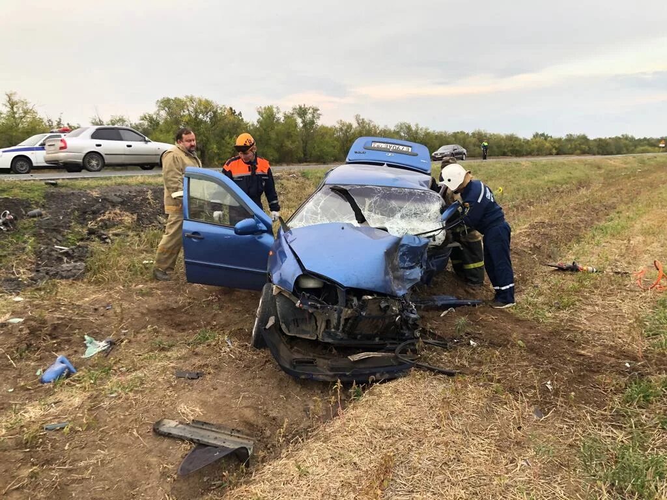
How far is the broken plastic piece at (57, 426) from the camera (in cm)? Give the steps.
Endpoints: (43, 428), (68, 424)
Actual size ≈ 15.8 cm
Size in the image = √((68 - 43)² + (428 - 424)²) = 25 px
Focal length ≈ 410 px
Distance from the camera = focal length · actual size / size in the image = 410 · 15.8 / 25 = 259.1 cm
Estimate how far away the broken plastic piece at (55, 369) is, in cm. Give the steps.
Endpoints: (67, 358), (42, 383)
Actual size ≈ 27.8 cm
Size in the image = √((67 - 42)² + (383 - 358)²) = 35 px
Distance from the camera = focal length · actual size / size in the image = 410 · 27.8 / 35 = 325.7 cm
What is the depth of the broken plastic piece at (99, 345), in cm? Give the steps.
Endpoints: (84, 342), (114, 342)
Actual size ≈ 26.7 cm
Size in the image = 114 - 84 = 30 px
Distance from the camera = focal length · actual size / size in the image = 410 · 26.7 / 30 = 364.9 cm
